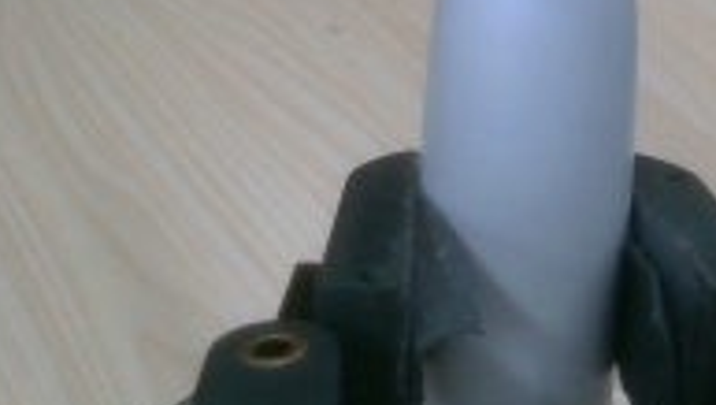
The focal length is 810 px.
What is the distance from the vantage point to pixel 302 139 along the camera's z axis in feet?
1.18

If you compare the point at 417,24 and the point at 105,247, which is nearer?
the point at 105,247

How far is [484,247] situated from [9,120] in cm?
35.3

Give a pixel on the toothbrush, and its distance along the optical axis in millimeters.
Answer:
(528, 91), 80 millimeters

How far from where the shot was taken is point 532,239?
0.275ft

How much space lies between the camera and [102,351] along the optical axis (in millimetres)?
311

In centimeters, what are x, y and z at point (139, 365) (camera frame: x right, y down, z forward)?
(-7.8, 5.9, 30.5)

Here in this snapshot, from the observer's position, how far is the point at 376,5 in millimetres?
407

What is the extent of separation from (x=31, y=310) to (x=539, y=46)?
29.0cm

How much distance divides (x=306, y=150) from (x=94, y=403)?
0.427ft

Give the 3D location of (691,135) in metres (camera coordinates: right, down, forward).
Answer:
(0.143, -0.028, 0.332)

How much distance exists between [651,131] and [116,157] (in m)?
0.23

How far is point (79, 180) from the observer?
1.188ft

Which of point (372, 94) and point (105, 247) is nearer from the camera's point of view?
point (105, 247)

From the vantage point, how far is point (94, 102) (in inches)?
15.37

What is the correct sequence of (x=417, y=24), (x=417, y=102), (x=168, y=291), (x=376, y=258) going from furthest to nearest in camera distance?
(x=417, y=24)
(x=417, y=102)
(x=168, y=291)
(x=376, y=258)

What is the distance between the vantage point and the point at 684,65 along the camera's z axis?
0.36 m

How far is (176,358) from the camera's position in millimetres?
304
